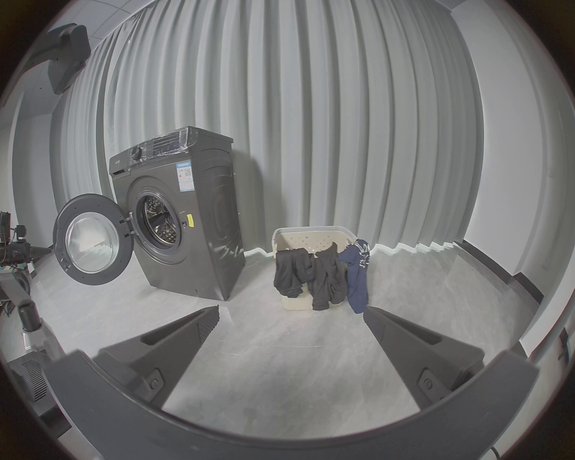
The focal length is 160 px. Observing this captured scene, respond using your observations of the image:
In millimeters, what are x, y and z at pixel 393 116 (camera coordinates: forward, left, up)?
(788, -720, 774)

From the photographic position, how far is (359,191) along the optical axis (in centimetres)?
100.4

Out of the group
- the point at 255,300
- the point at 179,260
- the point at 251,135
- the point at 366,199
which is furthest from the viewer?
the point at 366,199

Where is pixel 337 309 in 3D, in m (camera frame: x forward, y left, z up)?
(0.715, -0.248, -0.402)

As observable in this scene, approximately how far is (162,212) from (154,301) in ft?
1.906

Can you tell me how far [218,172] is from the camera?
67.1 cm

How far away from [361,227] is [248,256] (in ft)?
2.949

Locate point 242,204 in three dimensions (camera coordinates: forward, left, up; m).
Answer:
(1.037, 0.307, 0.175)

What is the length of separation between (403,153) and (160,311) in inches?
72.28

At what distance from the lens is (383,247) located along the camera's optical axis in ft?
3.899

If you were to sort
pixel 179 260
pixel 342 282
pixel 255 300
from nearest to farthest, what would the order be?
pixel 342 282 → pixel 179 260 → pixel 255 300

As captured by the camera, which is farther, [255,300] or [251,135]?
[251,135]

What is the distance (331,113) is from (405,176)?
0.674 meters

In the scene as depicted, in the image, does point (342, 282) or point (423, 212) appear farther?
point (423, 212)

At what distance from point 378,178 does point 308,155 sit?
510 millimetres

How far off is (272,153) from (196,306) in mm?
1017

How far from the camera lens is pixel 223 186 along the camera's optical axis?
0.734 m

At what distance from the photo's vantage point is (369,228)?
109.4cm

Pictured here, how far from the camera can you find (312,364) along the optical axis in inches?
18.77

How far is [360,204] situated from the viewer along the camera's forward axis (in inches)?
41.60

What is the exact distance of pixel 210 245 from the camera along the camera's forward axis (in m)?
0.628

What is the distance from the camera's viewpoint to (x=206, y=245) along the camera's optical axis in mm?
614

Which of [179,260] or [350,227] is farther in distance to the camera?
[350,227]
